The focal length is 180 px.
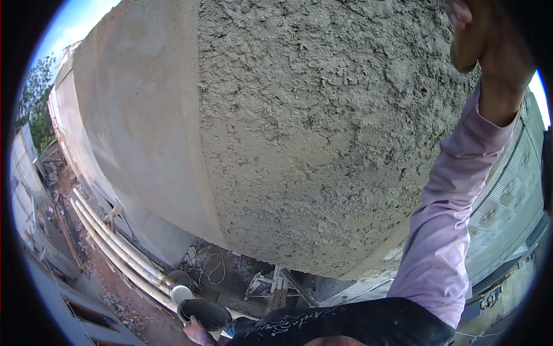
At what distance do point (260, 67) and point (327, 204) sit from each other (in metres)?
0.499

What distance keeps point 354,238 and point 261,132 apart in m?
0.598

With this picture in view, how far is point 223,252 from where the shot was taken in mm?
4231

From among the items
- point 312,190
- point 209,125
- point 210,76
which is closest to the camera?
point 210,76

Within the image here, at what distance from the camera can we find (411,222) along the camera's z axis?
25.1cm

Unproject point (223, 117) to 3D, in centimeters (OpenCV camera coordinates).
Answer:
(-18.3, -16.5, 50.4)

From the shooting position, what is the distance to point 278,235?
0.840 metres

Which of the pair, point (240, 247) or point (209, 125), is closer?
point (209, 125)

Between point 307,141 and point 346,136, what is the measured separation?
11.2 centimetres

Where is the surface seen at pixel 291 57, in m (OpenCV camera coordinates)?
(0.020, -0.266, 0.354)

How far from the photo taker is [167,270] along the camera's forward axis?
11.589ft

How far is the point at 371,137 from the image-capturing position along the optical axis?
1.413 ft

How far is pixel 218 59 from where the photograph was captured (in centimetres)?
38.8

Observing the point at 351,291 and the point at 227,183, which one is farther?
the point at 351,291

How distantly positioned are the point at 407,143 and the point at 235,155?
0.546 meters

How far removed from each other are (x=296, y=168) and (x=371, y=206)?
1.011 feet

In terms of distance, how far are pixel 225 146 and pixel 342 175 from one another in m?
0.394

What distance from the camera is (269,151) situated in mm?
543

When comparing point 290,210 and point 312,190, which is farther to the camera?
point 290,210

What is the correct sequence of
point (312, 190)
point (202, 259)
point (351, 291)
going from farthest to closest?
point (202, 259), point (351, 291), point (312, 190)

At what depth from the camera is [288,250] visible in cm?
92.5

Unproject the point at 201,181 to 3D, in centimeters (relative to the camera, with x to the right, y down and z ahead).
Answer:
(-36.5, 4.5, 73.0)

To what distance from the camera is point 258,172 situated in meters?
0.613
